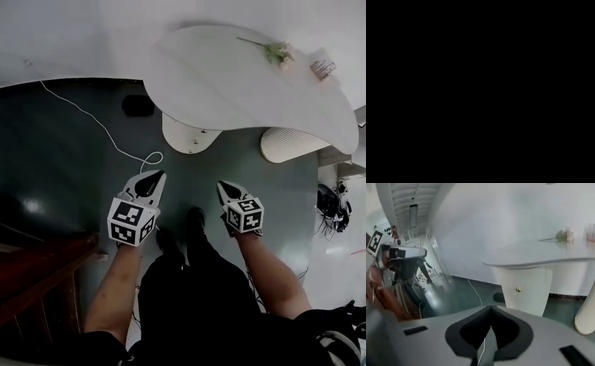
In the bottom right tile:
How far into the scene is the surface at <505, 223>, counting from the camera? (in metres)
0.677 metres
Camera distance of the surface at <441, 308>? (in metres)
1.373 metres
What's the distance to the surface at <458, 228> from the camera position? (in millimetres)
1265 millimetres
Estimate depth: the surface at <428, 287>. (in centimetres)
265.3 centimetres
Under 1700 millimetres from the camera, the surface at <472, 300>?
Yes
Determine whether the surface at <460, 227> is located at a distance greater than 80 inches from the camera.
No
